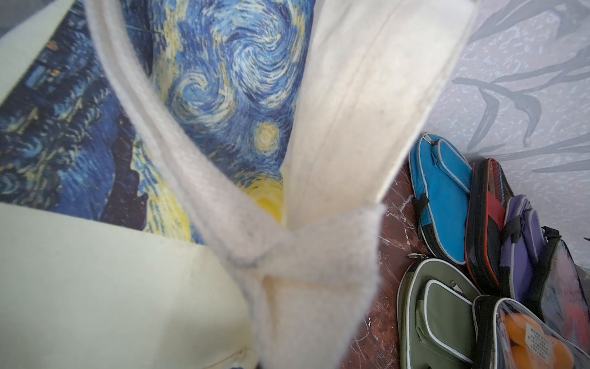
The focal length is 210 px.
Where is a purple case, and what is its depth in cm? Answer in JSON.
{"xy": [525, 241], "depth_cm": 38.8}
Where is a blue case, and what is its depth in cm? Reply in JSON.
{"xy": [441, 171], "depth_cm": 40.7}
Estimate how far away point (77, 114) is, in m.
0.108
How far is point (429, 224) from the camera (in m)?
0.357
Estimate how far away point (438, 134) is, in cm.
49.7
